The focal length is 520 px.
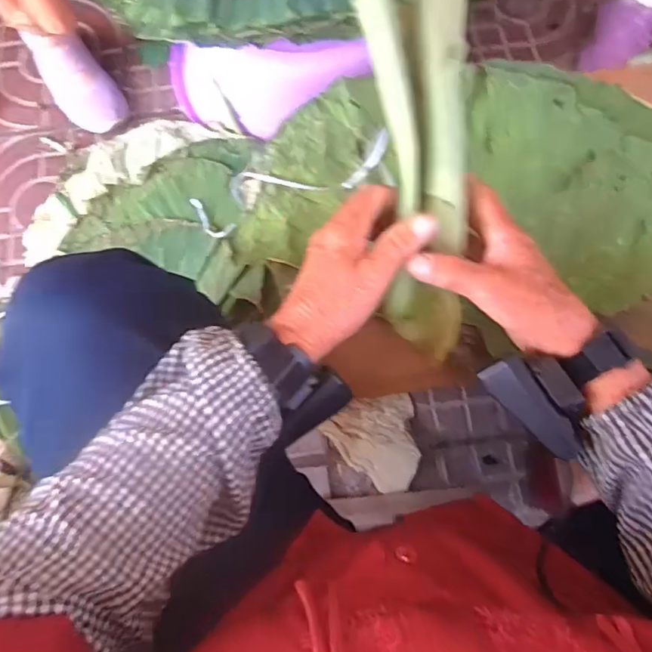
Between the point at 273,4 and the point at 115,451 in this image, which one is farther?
the point at 273,4

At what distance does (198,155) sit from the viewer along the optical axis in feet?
2.730

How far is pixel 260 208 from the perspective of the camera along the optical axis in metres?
0.529

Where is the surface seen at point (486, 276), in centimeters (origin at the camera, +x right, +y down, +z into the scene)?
(10.5, -3.6, 34.0)

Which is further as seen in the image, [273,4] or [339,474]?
[339,474]

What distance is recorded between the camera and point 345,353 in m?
0.513

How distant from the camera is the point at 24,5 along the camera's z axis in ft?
2.177

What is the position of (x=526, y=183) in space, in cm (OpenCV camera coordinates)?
(21.2, -15.6, 53.3)

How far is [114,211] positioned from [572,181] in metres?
0.671

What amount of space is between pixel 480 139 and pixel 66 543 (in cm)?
51.4

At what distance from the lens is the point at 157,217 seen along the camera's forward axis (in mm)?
806

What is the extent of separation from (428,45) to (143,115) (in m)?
0.741

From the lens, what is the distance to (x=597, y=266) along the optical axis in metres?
0.521

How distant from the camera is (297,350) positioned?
1.115 feet

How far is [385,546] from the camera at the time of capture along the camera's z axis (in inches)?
13.28

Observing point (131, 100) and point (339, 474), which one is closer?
point (339, 474)

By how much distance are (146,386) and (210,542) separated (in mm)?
109

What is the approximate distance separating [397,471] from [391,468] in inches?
0.44

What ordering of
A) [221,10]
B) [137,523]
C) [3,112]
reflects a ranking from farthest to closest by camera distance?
[3,112] > [221,10] > [137,523]

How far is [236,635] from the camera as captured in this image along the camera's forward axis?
0.270 meters

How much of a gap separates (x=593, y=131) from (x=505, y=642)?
504mm

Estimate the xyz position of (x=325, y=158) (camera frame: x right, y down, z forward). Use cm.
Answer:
(-0.2, -18.6, 53.5)

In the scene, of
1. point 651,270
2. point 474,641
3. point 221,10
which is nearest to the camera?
point 474,641
